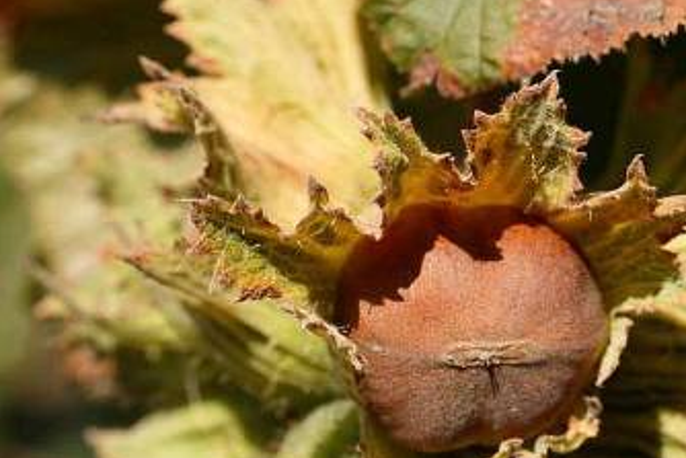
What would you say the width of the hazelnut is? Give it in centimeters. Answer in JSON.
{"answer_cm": 1.8}

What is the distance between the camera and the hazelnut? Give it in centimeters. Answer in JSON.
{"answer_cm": 15.8}

